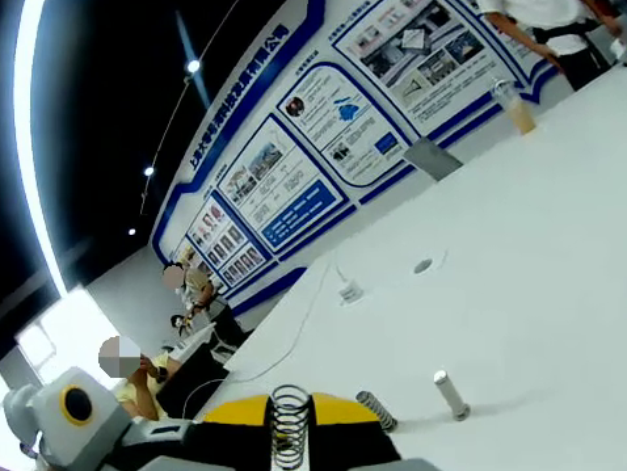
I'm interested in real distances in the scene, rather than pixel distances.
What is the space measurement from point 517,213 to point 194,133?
10.508ft

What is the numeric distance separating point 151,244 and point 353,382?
5184 millimetres

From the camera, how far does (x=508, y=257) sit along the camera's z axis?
31.1 cm

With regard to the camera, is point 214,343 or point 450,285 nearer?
point 450,285

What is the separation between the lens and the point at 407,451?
0.18 m

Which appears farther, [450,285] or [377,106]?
[377,106]

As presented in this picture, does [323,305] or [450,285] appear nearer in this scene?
[450,285]

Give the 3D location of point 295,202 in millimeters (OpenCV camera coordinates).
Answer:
(-173, -327, 2728)

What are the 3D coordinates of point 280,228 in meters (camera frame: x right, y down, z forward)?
(-0.362, -0.073, 2.983)

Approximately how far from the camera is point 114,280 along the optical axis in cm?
390.0

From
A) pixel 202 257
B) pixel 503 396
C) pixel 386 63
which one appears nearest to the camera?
pixel 503 396

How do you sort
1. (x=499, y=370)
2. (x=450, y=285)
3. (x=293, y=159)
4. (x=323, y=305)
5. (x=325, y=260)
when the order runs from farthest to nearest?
1. (x=293, y=159)
2. (x=325, y=260)
3. (x=323, y=305)
4. (x=450, y=285)
5. (x=499, y=370)

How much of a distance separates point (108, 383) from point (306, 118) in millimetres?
4557

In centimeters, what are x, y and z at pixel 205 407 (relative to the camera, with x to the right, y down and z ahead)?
(-28.0, 44.6, 57.9)

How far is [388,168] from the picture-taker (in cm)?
216.3

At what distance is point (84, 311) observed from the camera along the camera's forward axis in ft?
10.59

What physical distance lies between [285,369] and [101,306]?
469.7 cm

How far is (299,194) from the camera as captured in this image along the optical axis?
266.7 cm

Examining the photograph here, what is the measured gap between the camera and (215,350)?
2194 millimetres

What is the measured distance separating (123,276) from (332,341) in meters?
4.97

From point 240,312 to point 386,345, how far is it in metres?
4.18

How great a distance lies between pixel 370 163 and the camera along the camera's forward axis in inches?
86.98

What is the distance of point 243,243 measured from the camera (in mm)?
3347
